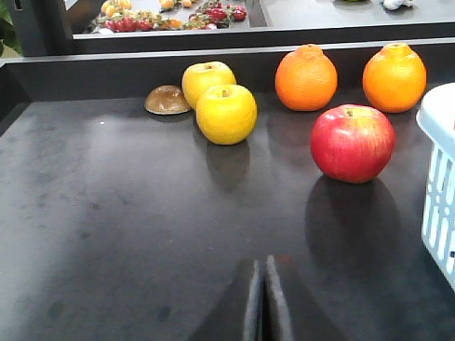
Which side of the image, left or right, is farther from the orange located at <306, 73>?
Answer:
left
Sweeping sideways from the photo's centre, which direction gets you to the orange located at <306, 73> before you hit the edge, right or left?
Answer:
right
